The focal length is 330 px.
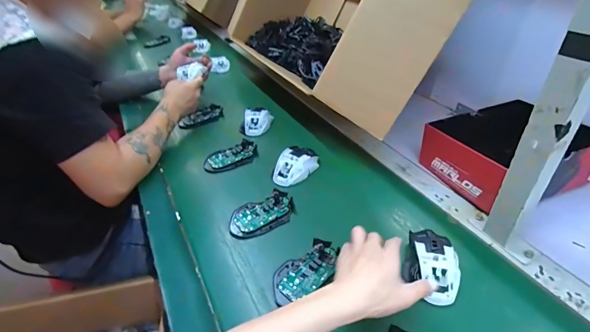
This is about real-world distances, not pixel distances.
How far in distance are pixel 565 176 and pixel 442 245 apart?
25.8 centimetres

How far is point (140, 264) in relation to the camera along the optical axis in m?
0.79

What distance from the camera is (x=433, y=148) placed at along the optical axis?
0.62m

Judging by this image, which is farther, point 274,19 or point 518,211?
point 274,19

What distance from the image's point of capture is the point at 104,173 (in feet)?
1.92

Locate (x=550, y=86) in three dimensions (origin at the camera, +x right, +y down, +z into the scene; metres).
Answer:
(0.285, -0.089, 0.367)

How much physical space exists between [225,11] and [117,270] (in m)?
1.16

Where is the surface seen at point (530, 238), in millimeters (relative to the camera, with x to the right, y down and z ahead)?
(354, 109, 495)

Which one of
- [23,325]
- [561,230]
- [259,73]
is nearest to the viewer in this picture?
[561,230]

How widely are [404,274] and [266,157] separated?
14.68 inches

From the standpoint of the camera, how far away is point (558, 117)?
36.9 centimetres

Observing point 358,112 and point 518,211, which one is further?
point 358,112

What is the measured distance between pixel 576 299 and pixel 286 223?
406mm

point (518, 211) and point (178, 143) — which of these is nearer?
point (518, 211)

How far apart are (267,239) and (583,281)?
17.44 inches

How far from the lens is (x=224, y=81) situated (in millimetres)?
1166

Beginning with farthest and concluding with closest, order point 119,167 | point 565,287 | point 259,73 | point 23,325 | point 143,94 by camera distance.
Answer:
point 259,73
point 143,94
point 23,325
point 119,167
point 565,287

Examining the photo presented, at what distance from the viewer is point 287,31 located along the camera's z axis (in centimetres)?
96.7

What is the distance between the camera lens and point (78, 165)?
1.785 feet

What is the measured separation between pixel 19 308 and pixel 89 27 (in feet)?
2.06

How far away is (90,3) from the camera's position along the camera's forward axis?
0.73 metres

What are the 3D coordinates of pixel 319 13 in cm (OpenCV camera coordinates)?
(7.4, -46.0, 99.5)

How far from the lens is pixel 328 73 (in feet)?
2.12
